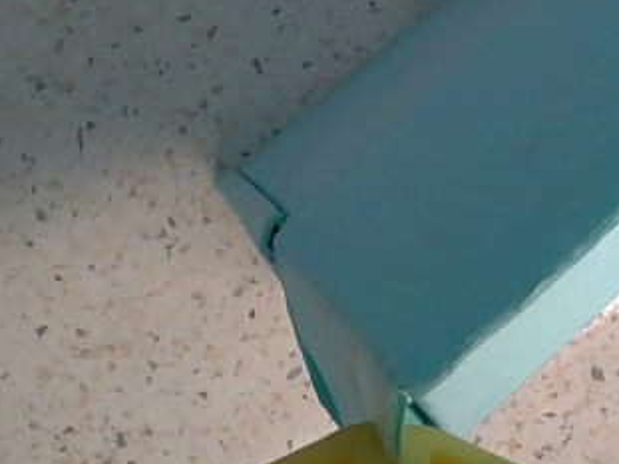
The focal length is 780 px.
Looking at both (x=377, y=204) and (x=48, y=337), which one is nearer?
(x=377, y=204)

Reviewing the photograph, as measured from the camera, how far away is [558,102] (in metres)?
0.106

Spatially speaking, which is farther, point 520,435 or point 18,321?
point 520,435

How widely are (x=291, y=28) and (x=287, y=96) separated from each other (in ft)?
0.058

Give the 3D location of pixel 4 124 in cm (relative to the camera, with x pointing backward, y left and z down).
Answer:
(-19.7, 7.5, -2.7)

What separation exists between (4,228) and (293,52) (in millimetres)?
85

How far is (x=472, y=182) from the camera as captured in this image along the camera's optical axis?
0.103m

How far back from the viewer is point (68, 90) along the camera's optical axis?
198 millimetres

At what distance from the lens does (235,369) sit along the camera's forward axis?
21.1 centimetres

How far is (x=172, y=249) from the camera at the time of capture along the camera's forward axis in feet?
0.673

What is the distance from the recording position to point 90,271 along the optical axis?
0.203 metres

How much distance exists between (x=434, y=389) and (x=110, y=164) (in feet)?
0.440

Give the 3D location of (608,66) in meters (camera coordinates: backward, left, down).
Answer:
(-0.106, -0.043, -0.024)

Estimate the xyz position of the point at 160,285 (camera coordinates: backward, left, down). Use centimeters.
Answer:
(-20.6, 3.8, 1.4)

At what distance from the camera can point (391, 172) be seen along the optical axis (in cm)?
11.1

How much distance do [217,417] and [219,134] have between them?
0.075m

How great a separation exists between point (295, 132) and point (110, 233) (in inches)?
2.15

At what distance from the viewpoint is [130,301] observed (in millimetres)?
206

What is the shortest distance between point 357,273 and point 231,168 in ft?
0.361

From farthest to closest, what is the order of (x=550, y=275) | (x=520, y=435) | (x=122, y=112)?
(x=520, y=435) → (x=122, y=112) → (x=550, y=275)

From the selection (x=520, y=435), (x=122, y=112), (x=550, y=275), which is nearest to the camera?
(x=550, y=275)

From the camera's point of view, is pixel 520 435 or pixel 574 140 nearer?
pixel 574 140

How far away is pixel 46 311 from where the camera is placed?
20.3 cm
